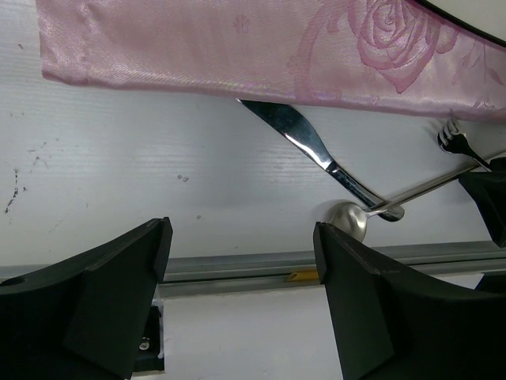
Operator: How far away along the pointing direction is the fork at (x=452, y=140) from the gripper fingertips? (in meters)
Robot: About 0.142 m along the axis.
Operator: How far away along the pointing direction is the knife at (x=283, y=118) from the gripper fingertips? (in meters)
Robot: About 0.118 m along the axis.
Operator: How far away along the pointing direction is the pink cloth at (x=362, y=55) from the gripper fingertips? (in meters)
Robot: About 0.142 m along the axis.
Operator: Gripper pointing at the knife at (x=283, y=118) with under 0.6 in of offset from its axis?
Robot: No
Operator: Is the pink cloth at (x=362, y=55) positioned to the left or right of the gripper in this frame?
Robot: For the pink cloth at (x=362, y=55), it's right.
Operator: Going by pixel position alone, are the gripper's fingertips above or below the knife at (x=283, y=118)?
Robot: The gripper's fingertips appear below the knife at (x=283, y=118) in the frame.
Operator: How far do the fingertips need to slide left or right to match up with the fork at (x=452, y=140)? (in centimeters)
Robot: For the fork at (x=452, y=140): 19.3 cm right.
